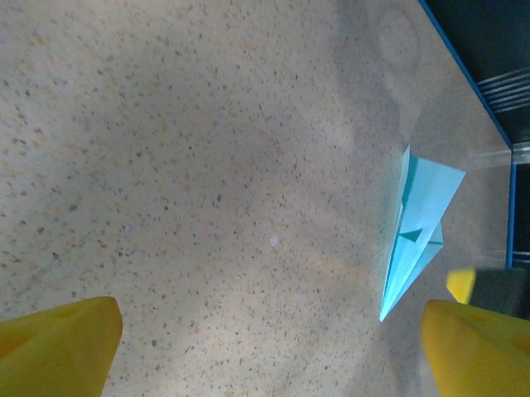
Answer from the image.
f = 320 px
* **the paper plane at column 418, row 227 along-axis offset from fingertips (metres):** 0.261
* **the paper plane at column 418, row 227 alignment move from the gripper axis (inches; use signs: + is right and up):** (7.0, -5.2)
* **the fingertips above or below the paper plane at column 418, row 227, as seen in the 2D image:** below
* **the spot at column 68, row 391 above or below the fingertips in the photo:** below
